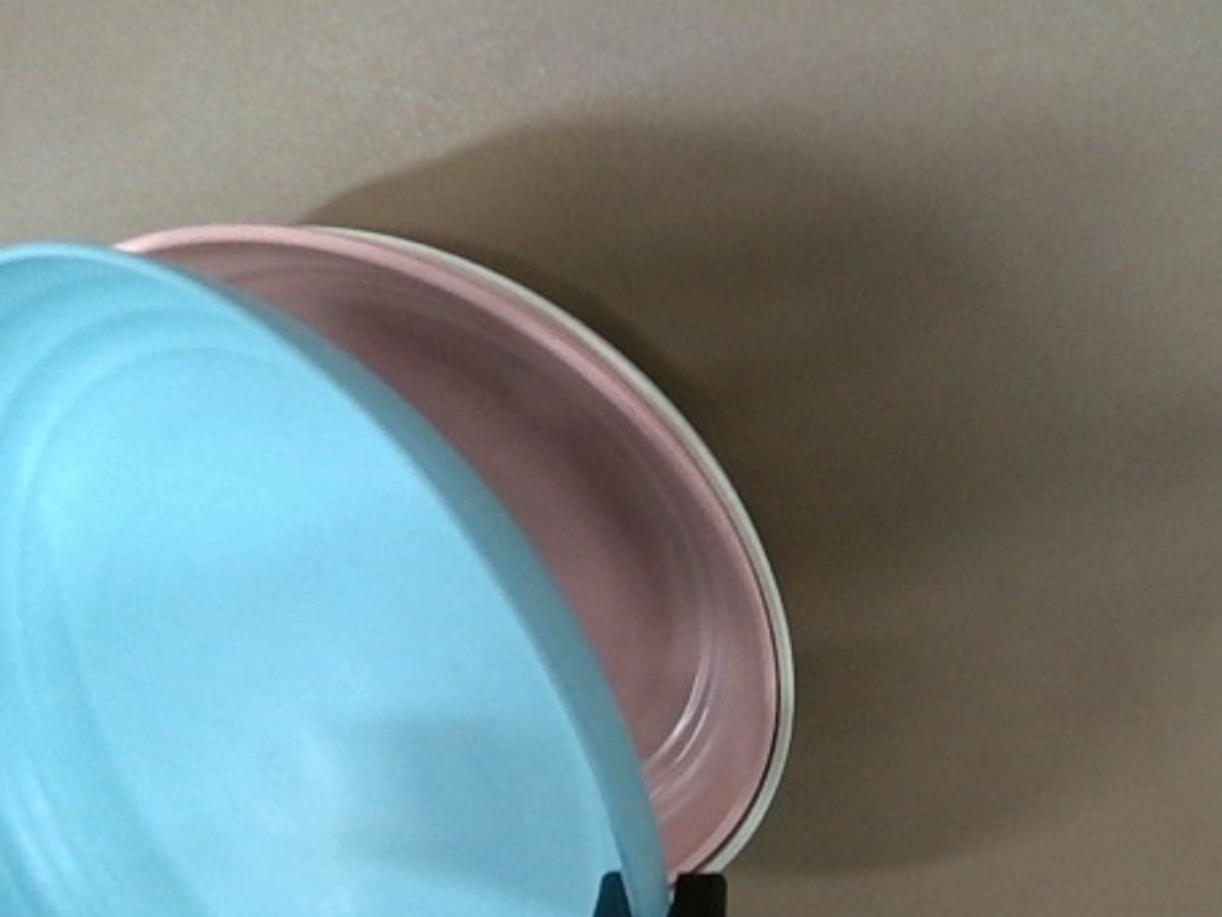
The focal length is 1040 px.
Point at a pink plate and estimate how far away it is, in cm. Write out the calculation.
Position in the image: (605, 477)
Edges: (311, 228), (781, 762)
Size in pixels = sqrt((781 - 311)**2 + (762 - 228)**2) = 711 px
Real size ~ 14.1 cm
Depth = focal length * real size / size in pixels = 1040 * 14.1 / 711 = 20.6 cm
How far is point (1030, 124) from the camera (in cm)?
18.6
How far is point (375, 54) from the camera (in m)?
0.210
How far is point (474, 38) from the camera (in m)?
0.204
